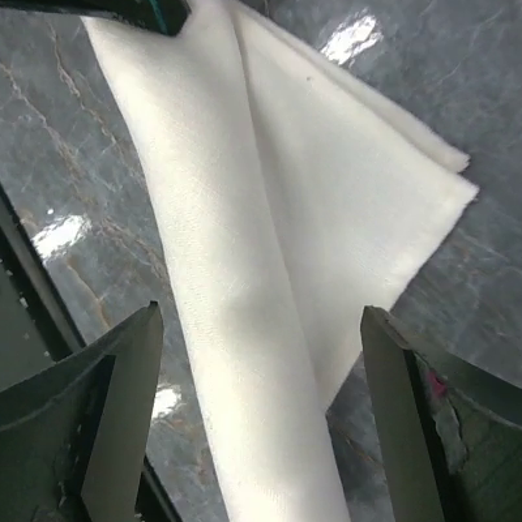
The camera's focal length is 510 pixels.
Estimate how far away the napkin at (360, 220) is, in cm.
19.3
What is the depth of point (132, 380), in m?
0.12
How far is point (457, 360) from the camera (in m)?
0.10
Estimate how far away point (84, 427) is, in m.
0.09
